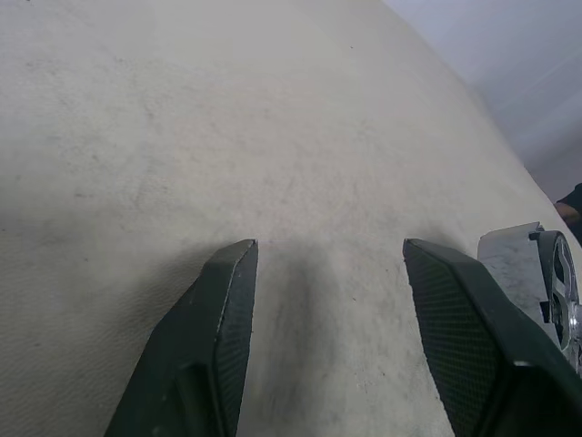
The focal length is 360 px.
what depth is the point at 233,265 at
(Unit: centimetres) 8.8 cm
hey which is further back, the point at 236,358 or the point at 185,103 the point at 185,103
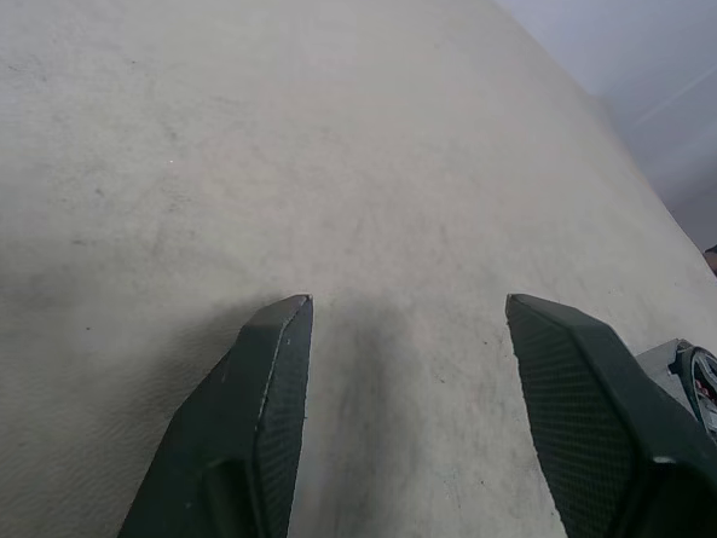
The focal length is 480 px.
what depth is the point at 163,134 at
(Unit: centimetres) 11.9 cm
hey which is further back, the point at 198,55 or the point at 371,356 the point at 198,55
